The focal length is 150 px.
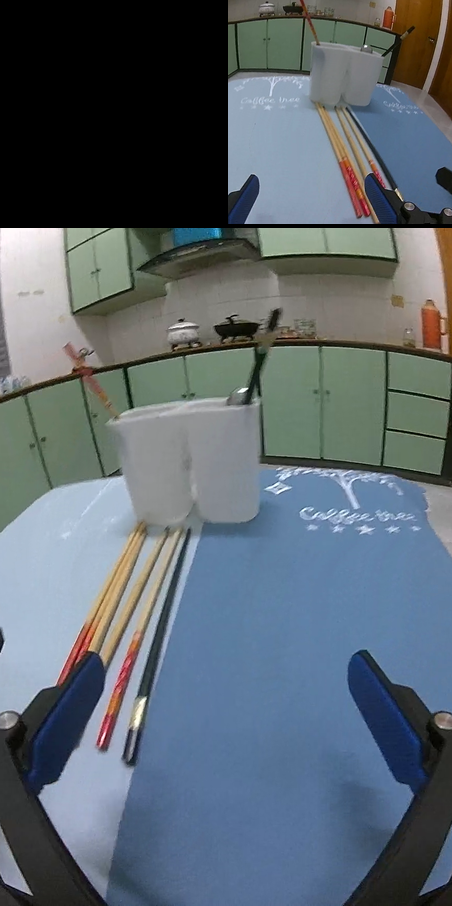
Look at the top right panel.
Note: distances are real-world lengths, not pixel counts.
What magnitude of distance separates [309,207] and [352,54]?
25.7 cm

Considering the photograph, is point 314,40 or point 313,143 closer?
point 313,143

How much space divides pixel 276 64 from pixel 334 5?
4.101 ft

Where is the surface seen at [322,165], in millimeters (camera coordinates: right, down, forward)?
(-22, 69, 191)

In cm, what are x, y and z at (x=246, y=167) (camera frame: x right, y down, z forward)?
(-11.7, 6.8, 15.8)

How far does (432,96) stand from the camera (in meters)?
2.451

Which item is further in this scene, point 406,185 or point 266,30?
point 266,30

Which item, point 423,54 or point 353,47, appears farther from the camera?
point 423,54

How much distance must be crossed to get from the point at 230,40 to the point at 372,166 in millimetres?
2129

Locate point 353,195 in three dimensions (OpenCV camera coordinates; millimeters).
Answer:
(19, 94, 157)

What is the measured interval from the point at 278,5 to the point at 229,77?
1331mm

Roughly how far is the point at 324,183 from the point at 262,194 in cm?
7.4

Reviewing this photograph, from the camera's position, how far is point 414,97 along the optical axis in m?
2.103

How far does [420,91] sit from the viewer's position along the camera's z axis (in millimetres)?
2487

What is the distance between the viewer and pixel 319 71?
284 millimetres

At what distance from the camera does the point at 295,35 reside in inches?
64.95

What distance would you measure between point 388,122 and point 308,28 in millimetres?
1708

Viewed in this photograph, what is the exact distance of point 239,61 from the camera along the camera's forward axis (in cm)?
174.4

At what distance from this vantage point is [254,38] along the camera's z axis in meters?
1.598

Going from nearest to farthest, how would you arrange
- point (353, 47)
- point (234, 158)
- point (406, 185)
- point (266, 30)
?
1. point (234, 158)
2. point (406, 185)
3. point (353, 47)
4. point (266, 30)

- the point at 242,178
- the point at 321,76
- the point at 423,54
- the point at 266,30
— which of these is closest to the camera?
the point at 242,178

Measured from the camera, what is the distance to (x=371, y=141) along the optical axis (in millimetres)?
252

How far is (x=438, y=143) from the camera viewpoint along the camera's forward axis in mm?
298
